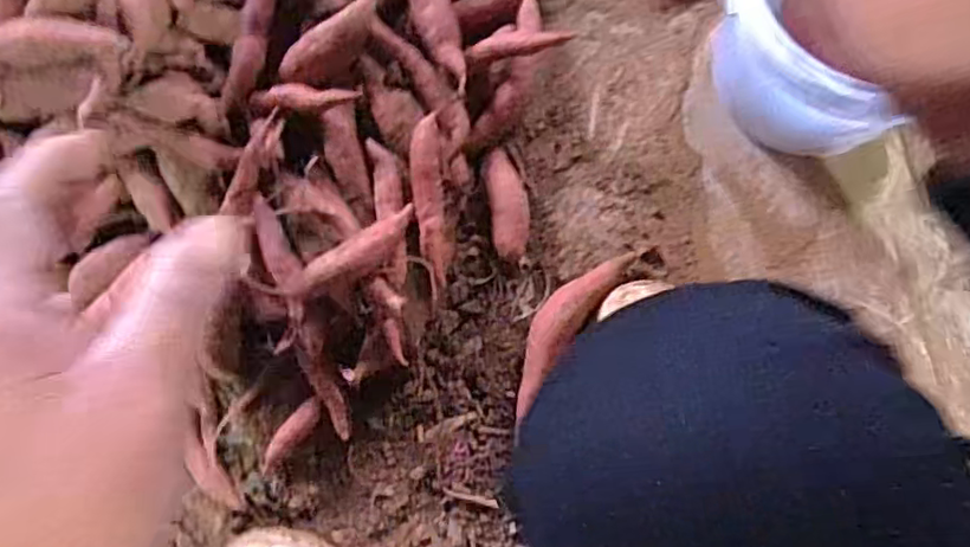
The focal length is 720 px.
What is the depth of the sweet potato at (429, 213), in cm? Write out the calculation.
Edges: (423, 117), (436, 293)
Real span ≈ 15.6 cm
Apparent span = sqrt((436 - 423)^2 + (293 - 117)^2) = 176 px
Distance from the camera = focal length * real span / apparent span = 720 * 15.6 / 176 = 63.8 cm
